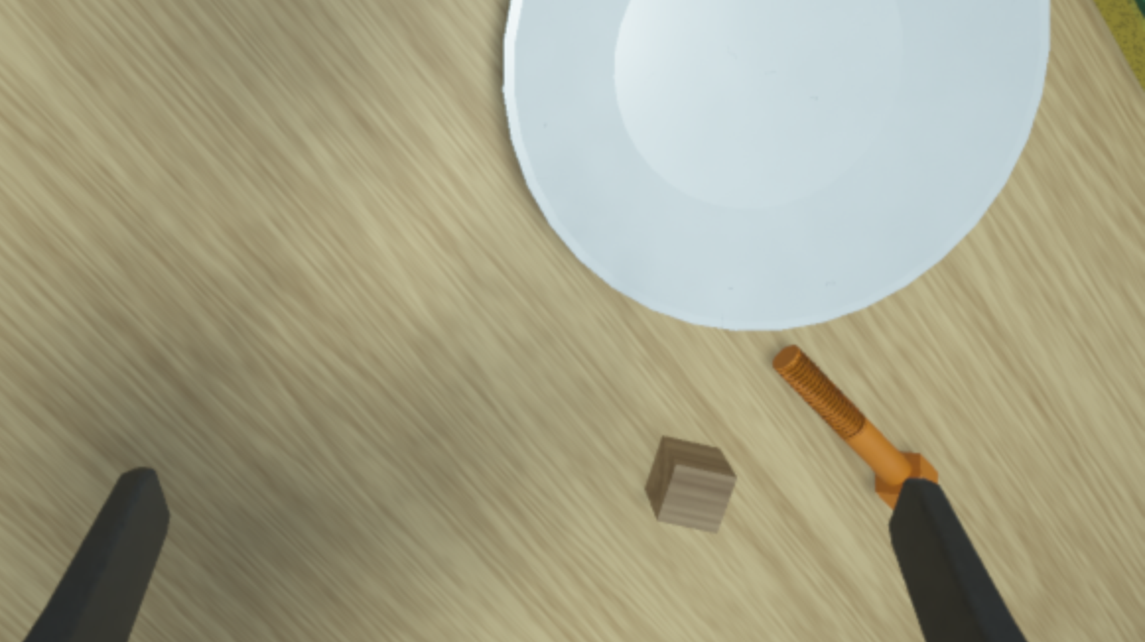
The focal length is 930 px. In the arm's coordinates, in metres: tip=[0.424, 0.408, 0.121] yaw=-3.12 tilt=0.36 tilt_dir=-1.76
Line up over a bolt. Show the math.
Bolt: at (852, 424)
Going straight down, the gripper lands at: (479, 173)
Offset right in the picture: about 0.130 m
Offset up in the picture: about -0.087 m
Picture right, in the arm's axes = (cos(yaw), sin(yaw)) = (cos(-3.12), sin(-3.12)) = (-1.000, -0.022)
Picture up, in the arm's axes = (-sin(yaw), cos(yaw)) = (0.022, -1.000)
Move = offset right * picture right + offset up * picture up = 0.130 * (-1.000, -0.022) + (-0.087) * (0.022, -1.000) = (-0.132, 0.084) m
Goal = tip + move = (0.424, 0.408) + (-0.132, 0.084) = (0.292, 0.492) m
Length of the move = sqrt((-0.132)^2 + 0.084^2) = 0.156 m
Already lined up (within 0.02 m)? 0.156 >= 0.02, so no
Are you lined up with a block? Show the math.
Block: at (690, 485)
Going straight down, the gripper lands at: (479, 173)
Offset right in the picture: about 0.072 m
Offset up in the picture: about -0.105 m
Picture right, in the arm's axes = (cos(yaw), sin(yaw)) = (cos(-3.12), sin(-3.12)) = (-1.000, -0.022)
Picture up, in the arm's axes = (-sin(yaw), cos(yaw)) = (0.022, -1.000)
Move = offset right * picture right + offset up * picture up = 0.072 * (-1.000, -0.022) + (-0.105) * (0.022, -1.000) = (-0.074, 0.103) m
Goal = tip + move = (0.424, 0.408) + (-0.074, 0.103) = (0.350, 0.511) m
Length of the move = sqrt((-0.074)^2 + 0.103^2) = 0.127 m
Lined up (within 0.02 m)? 0.127 >= 0.02, so no
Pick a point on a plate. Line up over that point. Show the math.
Plate: at (775, 52)
Going straight down, the gripper lands at: (479, 173)
Offset right in the picture: about 0.096 m
Offset up in the picture: about 0.040 m
Picture right, in the arm's axes = (cos(yaw), sin(yaw)) = (cos(-3.12), sin(-3.12)) = (-1.000, -0.022)
Picture up, in the arm's axes = (-sin(yaw), cos(yaw)) = (0.022, -1.000)
Move = offset right * picture right + offset up * picture up = 0.096 * (-1.000, -0.022) + 0.040 * (0.022, -1.000) = (-0.095, -0.042) m
Goal = tip + move = (0.424, 0.408) + (-0.095, -0.042) = (0.329, 0.366) m
Length of the move = sqrt((-0.095)^2 + (-0.042)^2) = 0.104 m
Already lined up (within 0.02 m)? 0.104 >= 0.02, so no
